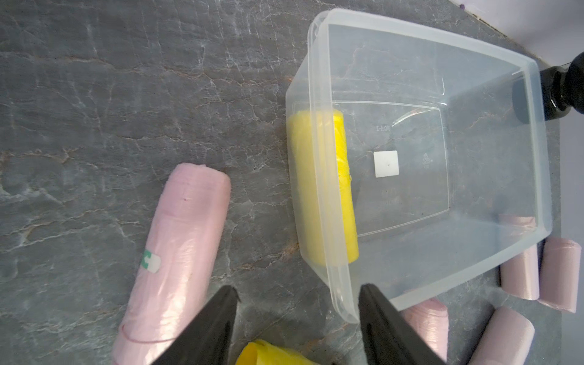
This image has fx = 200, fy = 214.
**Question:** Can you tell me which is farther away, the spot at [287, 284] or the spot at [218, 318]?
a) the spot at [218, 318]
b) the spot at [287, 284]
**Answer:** b)

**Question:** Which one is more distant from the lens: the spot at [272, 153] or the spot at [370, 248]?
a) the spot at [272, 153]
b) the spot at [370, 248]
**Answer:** b)

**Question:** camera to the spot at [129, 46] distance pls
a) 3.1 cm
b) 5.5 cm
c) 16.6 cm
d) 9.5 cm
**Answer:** c)

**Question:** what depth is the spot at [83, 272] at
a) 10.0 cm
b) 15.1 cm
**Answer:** b)

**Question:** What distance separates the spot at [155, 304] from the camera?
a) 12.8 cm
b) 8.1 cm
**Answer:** a)

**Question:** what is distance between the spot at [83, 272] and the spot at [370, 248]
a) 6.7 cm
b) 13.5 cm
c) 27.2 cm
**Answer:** c)

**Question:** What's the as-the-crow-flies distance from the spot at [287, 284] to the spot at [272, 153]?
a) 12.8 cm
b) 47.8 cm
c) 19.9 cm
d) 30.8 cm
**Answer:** a)

